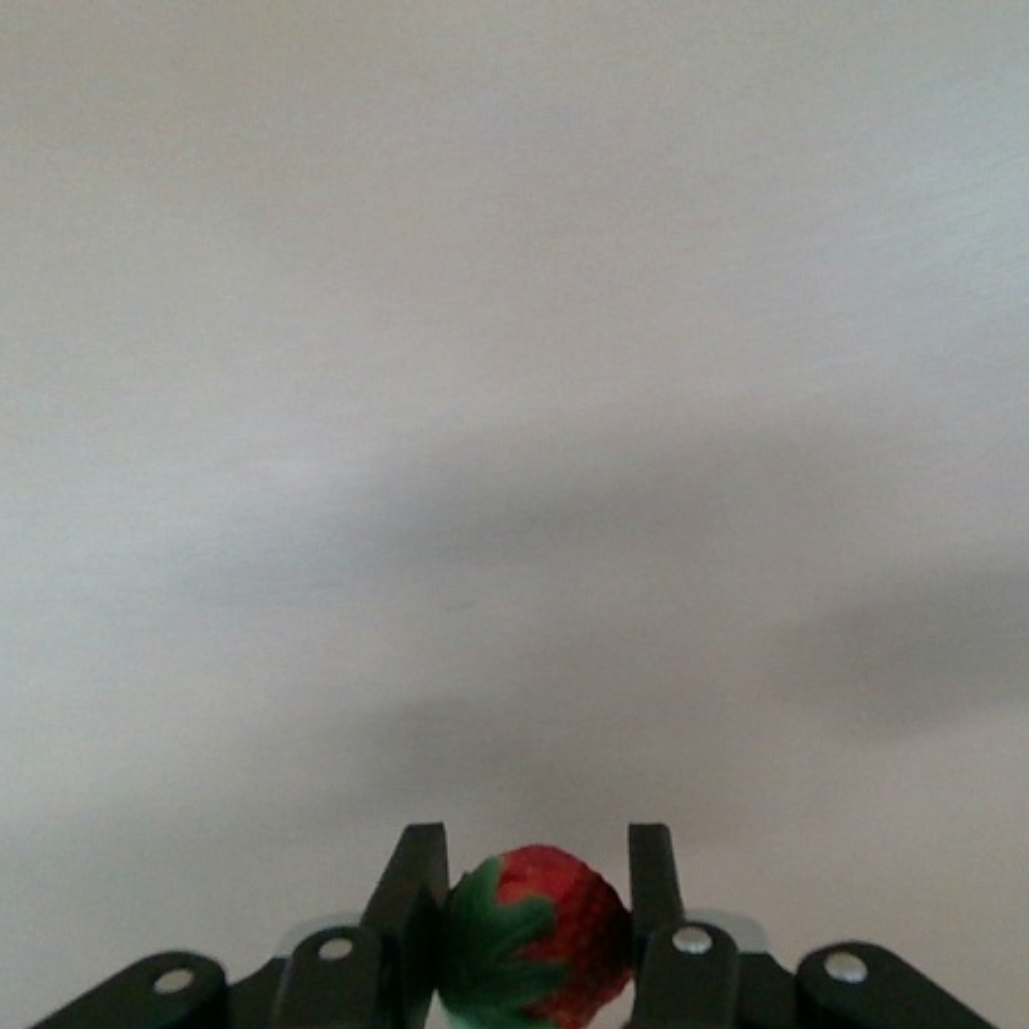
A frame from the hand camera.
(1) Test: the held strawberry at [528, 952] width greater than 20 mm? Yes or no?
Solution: yes
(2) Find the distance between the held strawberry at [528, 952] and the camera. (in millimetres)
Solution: 131
